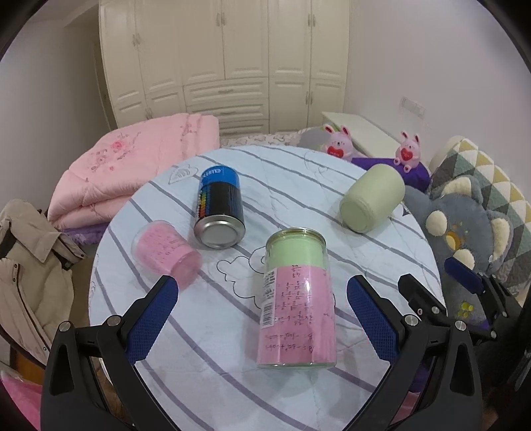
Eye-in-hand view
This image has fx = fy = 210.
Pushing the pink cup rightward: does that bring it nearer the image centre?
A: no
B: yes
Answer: B
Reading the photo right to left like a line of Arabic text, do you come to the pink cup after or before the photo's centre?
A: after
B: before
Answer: A
